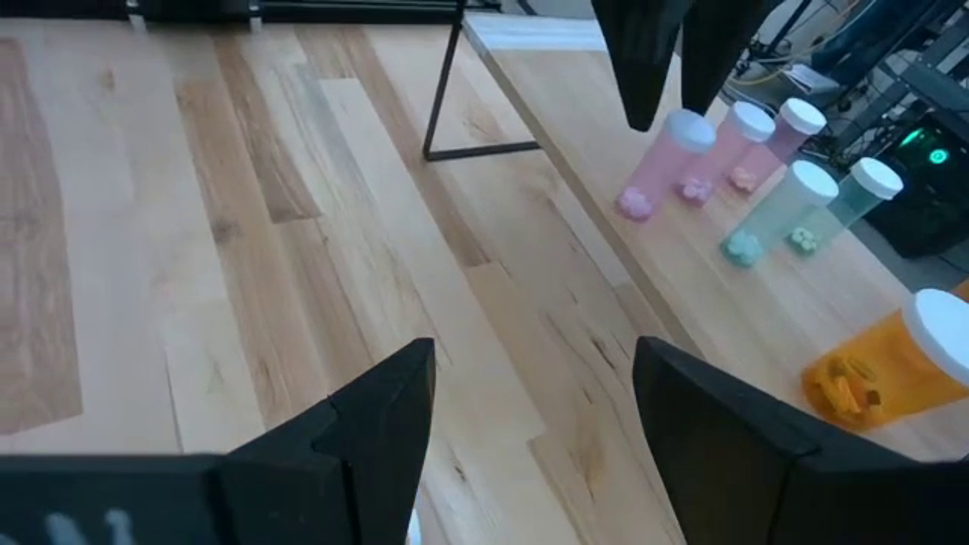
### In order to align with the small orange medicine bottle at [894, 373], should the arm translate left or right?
right

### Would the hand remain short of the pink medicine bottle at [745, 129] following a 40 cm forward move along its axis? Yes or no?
No

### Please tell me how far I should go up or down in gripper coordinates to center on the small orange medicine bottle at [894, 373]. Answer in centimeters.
down 5.7

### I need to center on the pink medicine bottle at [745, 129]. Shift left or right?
right

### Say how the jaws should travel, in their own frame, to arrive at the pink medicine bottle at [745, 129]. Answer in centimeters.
right 12.8, up 3.6, forward 18.3

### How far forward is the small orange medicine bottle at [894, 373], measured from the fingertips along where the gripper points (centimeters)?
8.5

